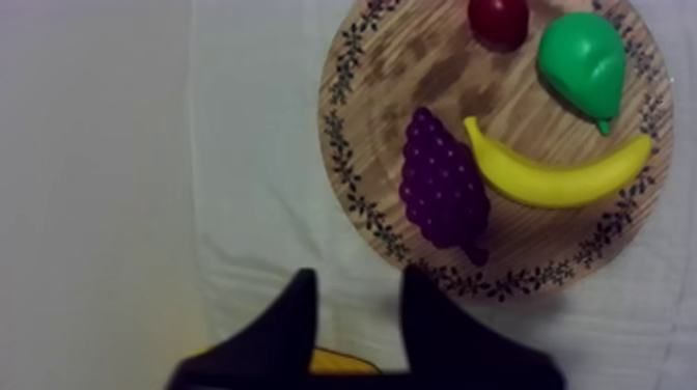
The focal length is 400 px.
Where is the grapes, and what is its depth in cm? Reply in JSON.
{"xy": [445, 192], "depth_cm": 30.5}
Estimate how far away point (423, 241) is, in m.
0.366
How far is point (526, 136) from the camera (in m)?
0.312
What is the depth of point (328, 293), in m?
0.437
